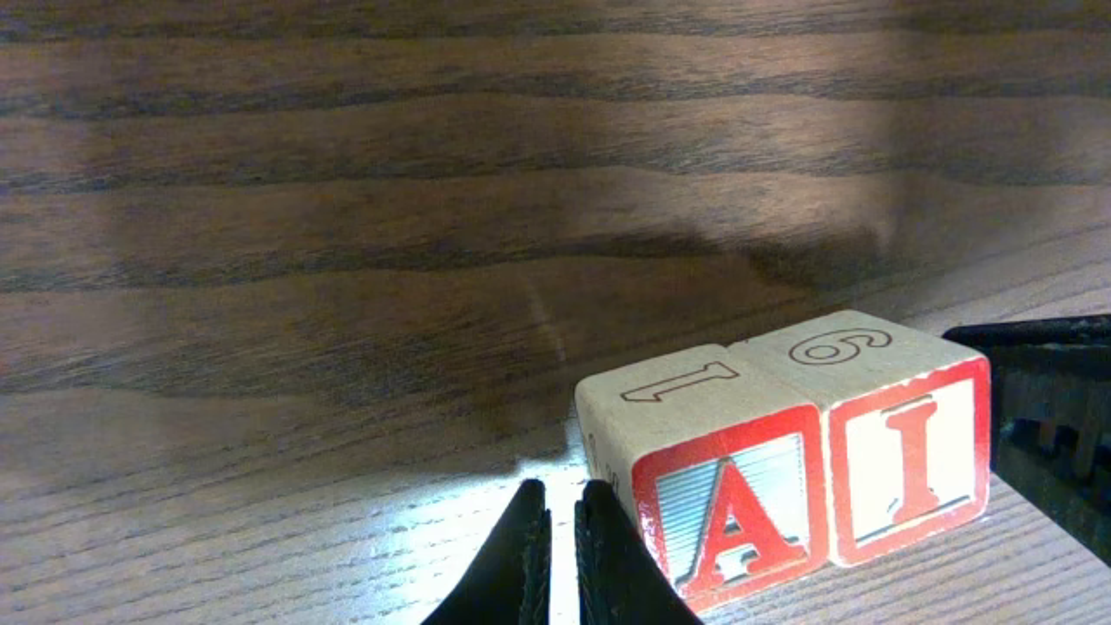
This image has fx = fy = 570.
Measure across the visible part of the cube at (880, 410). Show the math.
True size ≈ 4.0 cm
Opposite edges: (841, 314), (931, 534)
Apparent size = √((931 − 841)² + (534 − 314)²) = 238 px
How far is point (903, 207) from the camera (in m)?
0.11
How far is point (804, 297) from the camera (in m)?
0.11
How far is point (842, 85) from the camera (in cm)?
10.2
